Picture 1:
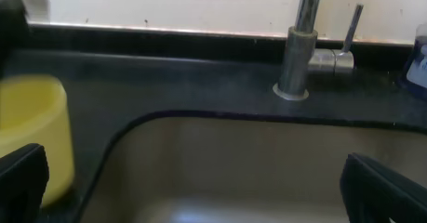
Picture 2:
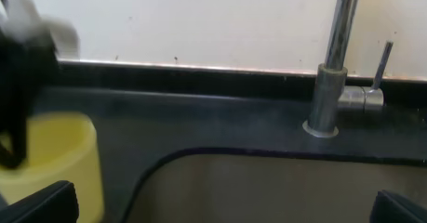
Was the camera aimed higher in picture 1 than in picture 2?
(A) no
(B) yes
A

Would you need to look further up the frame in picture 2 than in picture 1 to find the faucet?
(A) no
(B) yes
A

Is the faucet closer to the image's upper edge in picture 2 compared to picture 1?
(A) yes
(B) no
B

